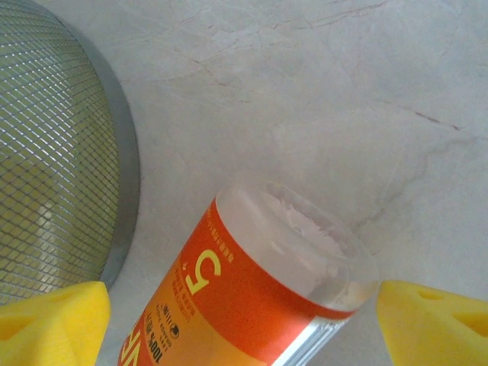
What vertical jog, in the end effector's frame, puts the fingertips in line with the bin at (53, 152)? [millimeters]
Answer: Up 35 millimeters
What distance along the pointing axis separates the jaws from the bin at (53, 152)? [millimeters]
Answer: 35 millimeters
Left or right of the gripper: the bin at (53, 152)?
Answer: Left
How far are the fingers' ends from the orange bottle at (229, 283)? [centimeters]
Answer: 1.2 centimeters
